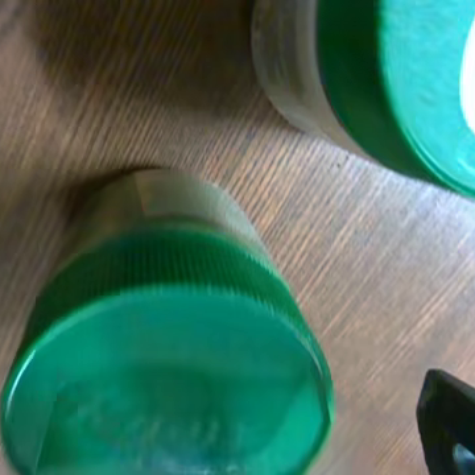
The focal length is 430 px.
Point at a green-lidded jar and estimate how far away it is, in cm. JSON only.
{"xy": [170, 376], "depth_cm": 7.9}
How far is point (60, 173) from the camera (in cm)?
14.4
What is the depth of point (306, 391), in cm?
8.4
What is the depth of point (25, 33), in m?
0.127
